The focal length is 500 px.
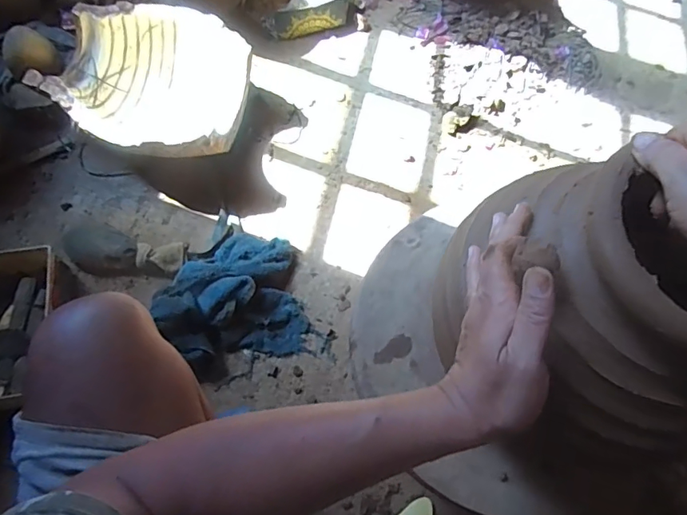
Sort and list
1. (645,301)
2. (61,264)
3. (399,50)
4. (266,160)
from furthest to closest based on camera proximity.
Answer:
(399,50) > (266,160) > (61,264) > (645,301)

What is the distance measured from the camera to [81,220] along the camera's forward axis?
909 mm

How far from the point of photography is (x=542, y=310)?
12.70 inches

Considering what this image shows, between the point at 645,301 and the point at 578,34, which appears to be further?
the point at 578,34

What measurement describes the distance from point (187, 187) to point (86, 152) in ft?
0.681

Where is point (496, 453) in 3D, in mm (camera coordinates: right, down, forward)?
(174, 222, 573)

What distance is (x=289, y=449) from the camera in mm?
333

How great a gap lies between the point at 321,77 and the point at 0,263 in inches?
28.55

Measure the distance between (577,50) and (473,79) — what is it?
0.296 meters

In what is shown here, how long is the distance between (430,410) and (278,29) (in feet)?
3.370

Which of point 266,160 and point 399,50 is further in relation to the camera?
point 399,50

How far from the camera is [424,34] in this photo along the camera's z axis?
1185mm

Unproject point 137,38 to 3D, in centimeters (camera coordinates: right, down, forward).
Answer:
(-40.7, -43.3, 96.2)

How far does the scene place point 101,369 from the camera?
44.8cm

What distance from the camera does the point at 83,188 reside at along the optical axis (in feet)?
3.052

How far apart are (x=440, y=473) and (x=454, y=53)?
3.075ft

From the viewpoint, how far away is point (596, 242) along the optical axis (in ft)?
1.132

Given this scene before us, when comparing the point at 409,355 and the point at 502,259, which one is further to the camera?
the point at 409,355

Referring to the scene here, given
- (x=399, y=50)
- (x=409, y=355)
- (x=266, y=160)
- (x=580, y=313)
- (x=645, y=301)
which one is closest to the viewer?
(x=645, y=301)

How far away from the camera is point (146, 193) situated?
94.5 centimetres

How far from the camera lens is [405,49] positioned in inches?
46.00

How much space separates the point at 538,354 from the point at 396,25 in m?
1.074

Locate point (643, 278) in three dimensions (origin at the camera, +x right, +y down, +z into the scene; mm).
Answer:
(195, 13, 327)
